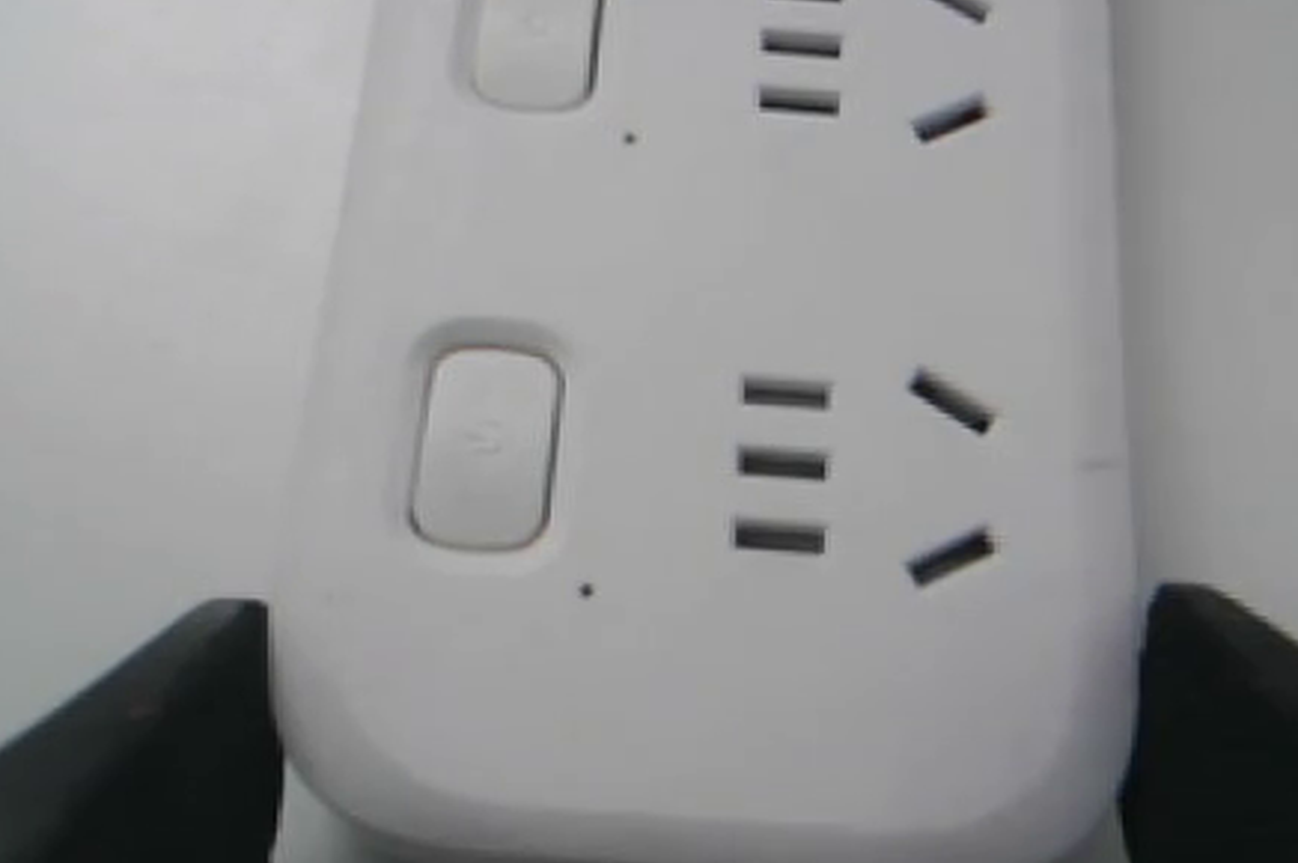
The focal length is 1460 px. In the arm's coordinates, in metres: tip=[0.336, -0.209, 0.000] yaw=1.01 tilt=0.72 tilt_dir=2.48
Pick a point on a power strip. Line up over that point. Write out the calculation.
Power strip: at (713, 552)
Where the gripper would land: (711, 759)
Offset right in the image: about -0.002 m
Offset up in the image: about 0.012 m
Image right, in the arm's axes = (cos(yaw), sin(yaw)) = (cos(1.01), sin(1.01)) = (0.532, 0.847)
Image up, in the arm's axes = (-sin(yaw), cos(yaw)) = (-0.847, 0.532)
Move = offset right * image right + offset up * image up = -0.002 * (0.532, 0.847) + 0.012 * (-0.847, 0.532) = (-0.011, 0.005) m
New position = tip + move = (0.336, -0.209) + (-0.011, 0.005) = (0.325, -0.204) m
Distance to move = sqrt((-0.011)^2 + 0.005^2) = 0.012 m
Already lined up (within 0.02 m)? 0.012 < 0.02, so yes
